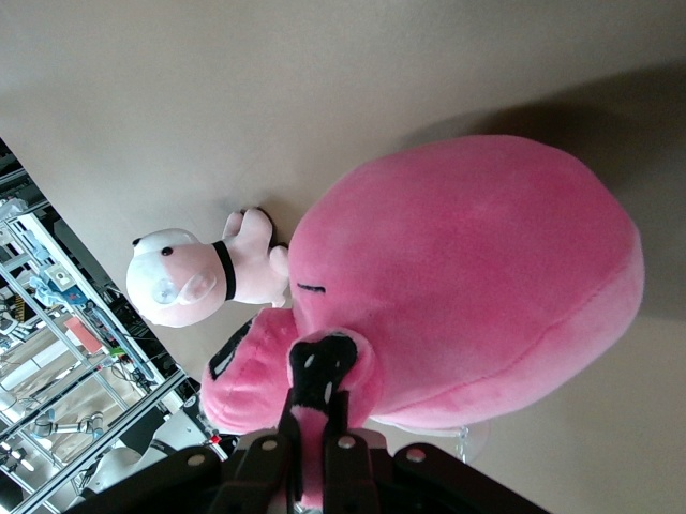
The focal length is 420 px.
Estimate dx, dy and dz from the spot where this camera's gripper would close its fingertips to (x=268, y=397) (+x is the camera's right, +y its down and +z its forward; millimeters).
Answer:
(-24, 2, 21)

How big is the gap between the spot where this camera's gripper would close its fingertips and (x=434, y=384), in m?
0.048

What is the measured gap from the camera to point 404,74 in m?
0.277

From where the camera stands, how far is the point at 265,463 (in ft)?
0.354

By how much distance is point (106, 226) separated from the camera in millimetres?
1124

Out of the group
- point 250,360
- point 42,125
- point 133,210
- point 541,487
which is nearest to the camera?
point 250,360

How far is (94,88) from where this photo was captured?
62.5cm

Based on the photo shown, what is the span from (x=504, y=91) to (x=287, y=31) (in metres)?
0.176

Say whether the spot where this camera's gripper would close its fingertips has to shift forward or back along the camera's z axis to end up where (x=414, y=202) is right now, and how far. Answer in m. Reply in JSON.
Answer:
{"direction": "forward", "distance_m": 0.021}

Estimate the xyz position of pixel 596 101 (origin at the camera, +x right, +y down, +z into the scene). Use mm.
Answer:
(130, -82, 214)

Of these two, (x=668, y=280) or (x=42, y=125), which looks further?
(x=42, y=125)

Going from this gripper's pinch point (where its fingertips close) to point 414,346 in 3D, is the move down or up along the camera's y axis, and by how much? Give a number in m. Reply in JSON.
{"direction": "up", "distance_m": 0.024}

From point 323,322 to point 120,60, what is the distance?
0.517 meters

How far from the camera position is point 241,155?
467mm

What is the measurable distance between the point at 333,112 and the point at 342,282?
0.203 meters

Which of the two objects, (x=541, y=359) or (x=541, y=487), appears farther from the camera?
(x=541, y=487)

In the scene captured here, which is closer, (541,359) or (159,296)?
(541,359)

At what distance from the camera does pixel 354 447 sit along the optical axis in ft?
0.373

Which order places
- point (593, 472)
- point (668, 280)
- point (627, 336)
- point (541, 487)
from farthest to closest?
point (541, 487)
point (593, 472)
point (627, 336)
point (668, 280)

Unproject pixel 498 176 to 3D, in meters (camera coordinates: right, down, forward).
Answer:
(0.067, -0.036, 0.182)

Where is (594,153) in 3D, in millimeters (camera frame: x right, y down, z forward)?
(139, -59, 229)

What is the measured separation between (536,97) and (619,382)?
226mm

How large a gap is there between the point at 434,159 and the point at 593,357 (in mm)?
113

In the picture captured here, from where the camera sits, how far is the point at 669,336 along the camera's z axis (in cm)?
26.5

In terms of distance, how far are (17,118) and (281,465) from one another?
132.9 cm

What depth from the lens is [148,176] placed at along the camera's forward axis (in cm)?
69.7

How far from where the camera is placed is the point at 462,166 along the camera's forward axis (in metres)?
0.191
